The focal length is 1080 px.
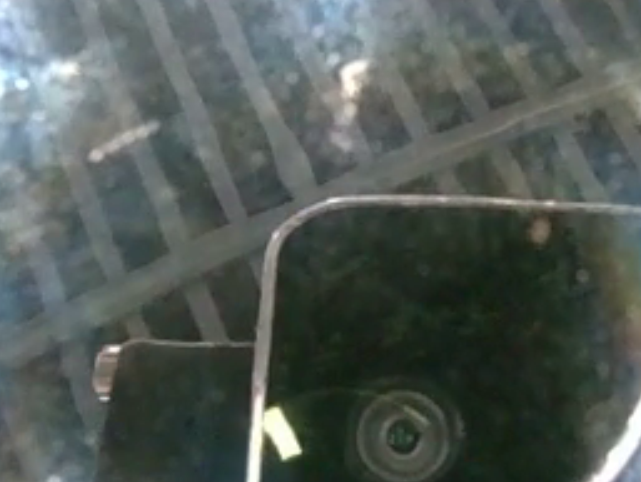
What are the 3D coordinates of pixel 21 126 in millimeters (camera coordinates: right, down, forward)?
(-21, -8, 80)

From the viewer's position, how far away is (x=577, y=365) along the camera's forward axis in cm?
7.1

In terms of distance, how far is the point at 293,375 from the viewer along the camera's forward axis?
0.07 meters

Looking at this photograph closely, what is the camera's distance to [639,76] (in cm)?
7.5

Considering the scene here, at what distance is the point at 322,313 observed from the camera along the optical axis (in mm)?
75

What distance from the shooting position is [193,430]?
0.242 feet

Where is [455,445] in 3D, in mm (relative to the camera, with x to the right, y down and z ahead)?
(9, 13, 71)

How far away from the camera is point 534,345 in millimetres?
72

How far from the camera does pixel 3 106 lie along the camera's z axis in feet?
0.26

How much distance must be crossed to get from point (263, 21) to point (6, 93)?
0.02 metres

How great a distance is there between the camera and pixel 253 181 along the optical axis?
7.7cm

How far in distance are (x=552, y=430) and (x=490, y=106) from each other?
0.91 inches

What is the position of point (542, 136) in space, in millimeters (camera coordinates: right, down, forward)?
(16, -7, 75)

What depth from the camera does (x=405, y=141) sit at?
0.08 meters

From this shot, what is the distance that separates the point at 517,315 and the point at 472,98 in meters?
0.02

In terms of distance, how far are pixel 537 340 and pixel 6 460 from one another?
36 millimetres

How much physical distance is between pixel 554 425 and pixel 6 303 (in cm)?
3.8
